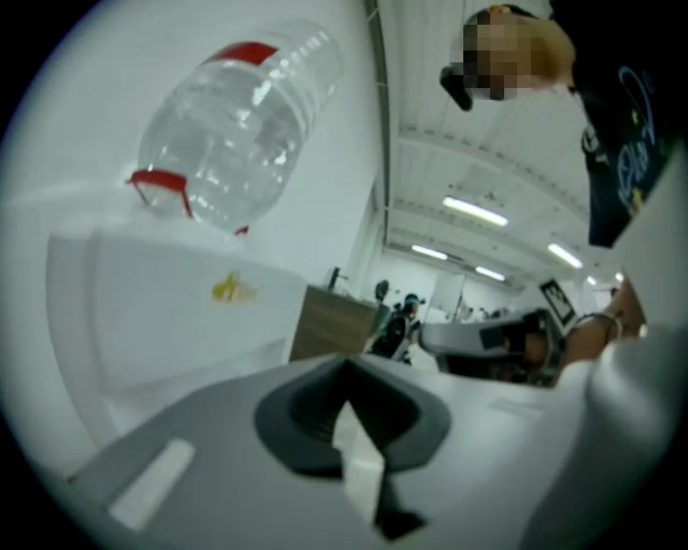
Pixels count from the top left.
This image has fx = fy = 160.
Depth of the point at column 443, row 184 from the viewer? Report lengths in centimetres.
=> 210.0 centimetres
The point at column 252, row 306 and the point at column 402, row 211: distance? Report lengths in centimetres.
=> 340.1 centimetres
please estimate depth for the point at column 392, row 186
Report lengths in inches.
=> 97.4 inches
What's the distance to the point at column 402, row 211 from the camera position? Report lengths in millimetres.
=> 3045 millimetres
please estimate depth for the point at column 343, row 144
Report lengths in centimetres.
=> 90.2 centimetres
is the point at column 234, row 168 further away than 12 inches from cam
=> No
